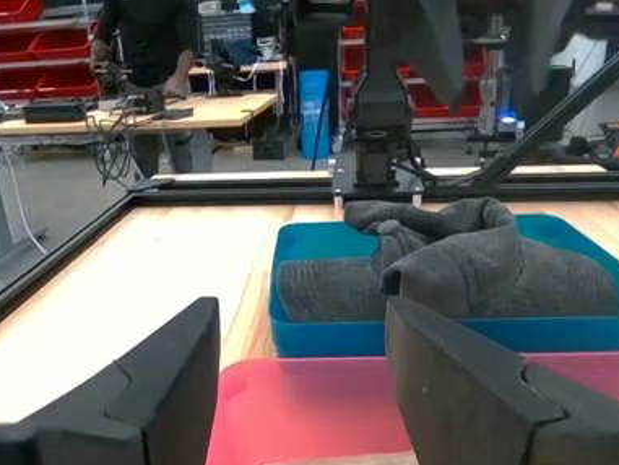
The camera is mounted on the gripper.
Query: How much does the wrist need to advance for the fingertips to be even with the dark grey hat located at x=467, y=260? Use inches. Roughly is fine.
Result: 9 in
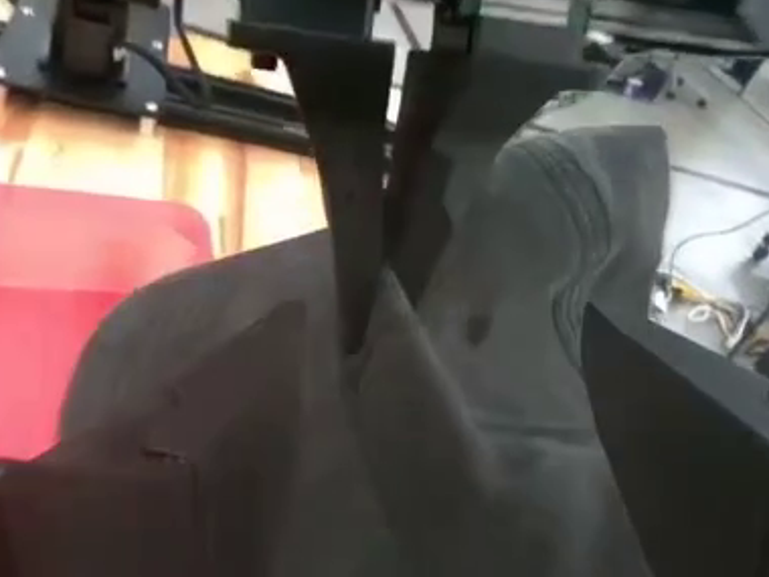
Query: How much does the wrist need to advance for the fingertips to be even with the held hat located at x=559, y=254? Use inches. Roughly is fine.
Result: 2 in
